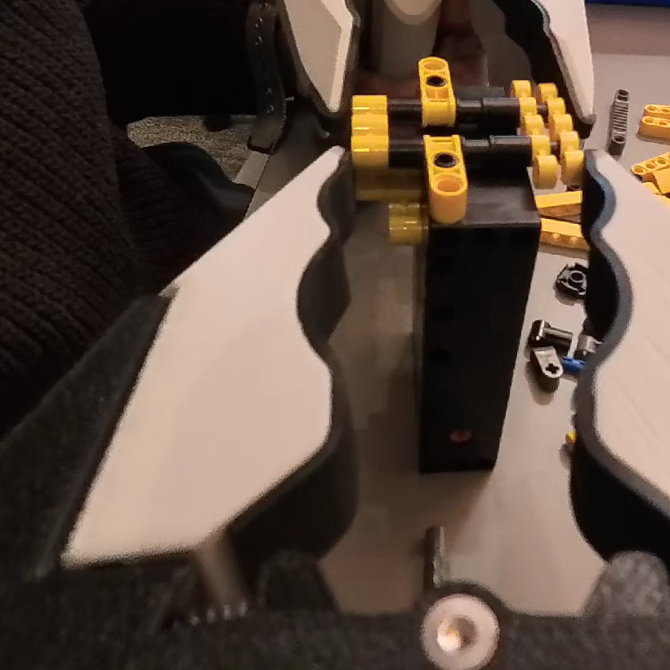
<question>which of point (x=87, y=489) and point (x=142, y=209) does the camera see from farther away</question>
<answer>Point (x=142, y=209) is further.</answer>
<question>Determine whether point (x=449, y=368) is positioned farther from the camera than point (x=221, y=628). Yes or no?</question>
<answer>Yes</answer>
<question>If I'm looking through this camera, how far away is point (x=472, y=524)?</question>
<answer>Roughly 20.3 centimeters.</answer>
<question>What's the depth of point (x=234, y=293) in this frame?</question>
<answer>Depth: 9.9 centimeters.</answer>
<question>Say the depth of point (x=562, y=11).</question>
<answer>16.1 centimeters, roughly.</answer>
